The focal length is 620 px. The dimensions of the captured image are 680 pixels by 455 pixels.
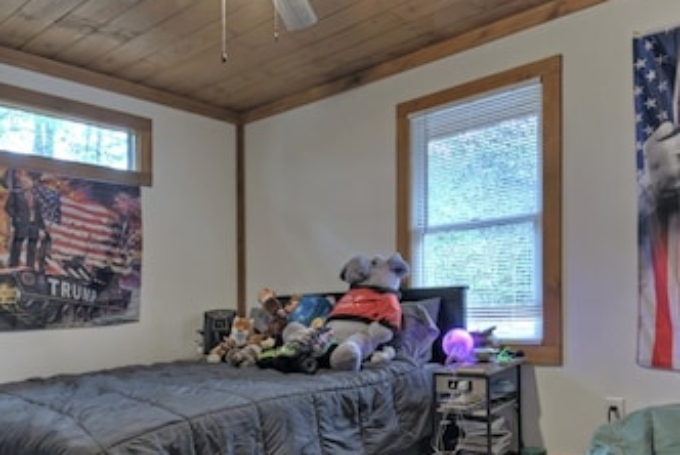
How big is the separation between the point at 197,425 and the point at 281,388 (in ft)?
1.70

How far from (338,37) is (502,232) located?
4.71 feet

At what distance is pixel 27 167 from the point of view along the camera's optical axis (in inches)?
147

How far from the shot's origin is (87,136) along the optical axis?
4071 mm

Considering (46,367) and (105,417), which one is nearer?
(105,417)

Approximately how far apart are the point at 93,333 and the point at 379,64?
2.45 metres

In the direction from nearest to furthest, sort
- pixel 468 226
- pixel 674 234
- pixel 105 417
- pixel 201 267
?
pixel 105 417, pixel 674 234, pixel 468 226, pixel 201 267

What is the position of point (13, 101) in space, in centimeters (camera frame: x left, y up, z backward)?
(185, 70, -373)

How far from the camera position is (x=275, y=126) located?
470 centimetres

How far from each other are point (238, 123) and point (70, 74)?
1273 millimetres

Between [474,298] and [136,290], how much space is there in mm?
2187

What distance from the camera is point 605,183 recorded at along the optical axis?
302cm

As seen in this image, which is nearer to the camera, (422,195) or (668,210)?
(668,210)

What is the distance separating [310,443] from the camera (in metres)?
2.32

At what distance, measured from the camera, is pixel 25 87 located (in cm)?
380

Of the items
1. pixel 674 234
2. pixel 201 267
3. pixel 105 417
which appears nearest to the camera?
pixel 105 417

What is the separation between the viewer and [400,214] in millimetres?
3853

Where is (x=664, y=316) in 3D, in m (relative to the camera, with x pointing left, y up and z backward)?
(-1.47, -0.41, -2.74)

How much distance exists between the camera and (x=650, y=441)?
8.24 feet

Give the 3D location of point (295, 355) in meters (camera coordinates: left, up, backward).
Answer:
(0.21, -0.62, -2.93)

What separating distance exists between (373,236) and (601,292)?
4.91 feet

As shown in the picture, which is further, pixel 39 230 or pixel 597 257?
pixel 39 230

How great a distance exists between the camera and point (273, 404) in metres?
2.24
